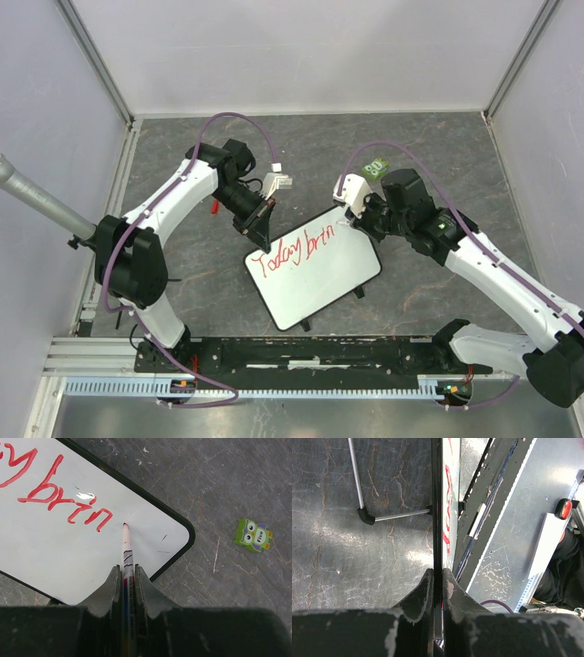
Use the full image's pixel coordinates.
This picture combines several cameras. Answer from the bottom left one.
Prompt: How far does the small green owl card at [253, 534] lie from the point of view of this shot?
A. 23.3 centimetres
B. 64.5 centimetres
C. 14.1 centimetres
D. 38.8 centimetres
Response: D

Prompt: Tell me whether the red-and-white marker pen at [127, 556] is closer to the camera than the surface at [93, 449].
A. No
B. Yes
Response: B

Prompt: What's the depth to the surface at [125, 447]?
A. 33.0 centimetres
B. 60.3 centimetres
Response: A

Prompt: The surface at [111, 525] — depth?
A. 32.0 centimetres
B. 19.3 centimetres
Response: B

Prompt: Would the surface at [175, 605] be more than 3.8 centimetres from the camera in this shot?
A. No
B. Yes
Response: B

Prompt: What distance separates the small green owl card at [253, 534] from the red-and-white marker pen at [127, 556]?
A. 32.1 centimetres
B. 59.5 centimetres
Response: A

